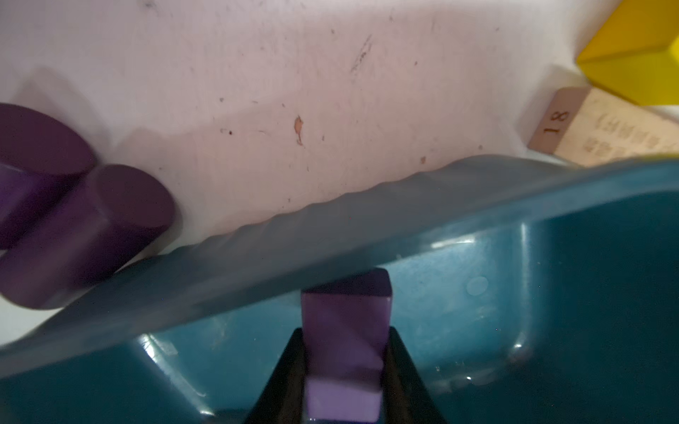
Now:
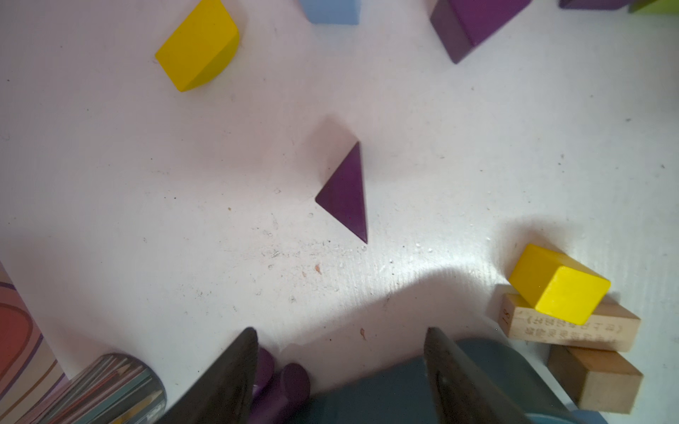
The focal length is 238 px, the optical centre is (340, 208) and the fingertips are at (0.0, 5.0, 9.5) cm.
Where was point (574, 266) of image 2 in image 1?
out of view
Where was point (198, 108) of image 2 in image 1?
out of view
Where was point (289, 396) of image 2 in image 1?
[112, 215]
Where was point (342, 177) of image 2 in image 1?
out of view
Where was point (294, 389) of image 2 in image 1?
[128, 203]
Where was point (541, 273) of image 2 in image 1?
out of view
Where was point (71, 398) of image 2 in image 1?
out of view
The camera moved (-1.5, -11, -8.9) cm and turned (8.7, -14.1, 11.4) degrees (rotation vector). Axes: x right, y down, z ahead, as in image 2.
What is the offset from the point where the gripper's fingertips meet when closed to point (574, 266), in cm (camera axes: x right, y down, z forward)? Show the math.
Match in image 1: out of view, so can't triangulate
Estimated depth ≈ 13.6 cm
Right of the camera ≈ 13.4 cm
Down from the camera ≈ 3.1 cm
Offset = (right, down, depth) - fingertips = (13.4, 3.1, 13.6) - (0.0, 5.0, 9.5) = (13.4, -1.9, 4.1) cm
Between the fingers? no
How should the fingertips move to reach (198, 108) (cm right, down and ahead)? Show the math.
Match in image 1: out of view, so can't triangulate
Estimated depth ≈ 16.6 cm
Right of the camera ≈ -10.0 cm
Down from the camera ≈ -6.5 cm
Offset = (right, down, depth) - fingertips = (-10.0, -6.5, 16.6) - (0.0, 5.0, 9.5) = (-10.0, -11.5, 7.1) cm
Between the fingers? no
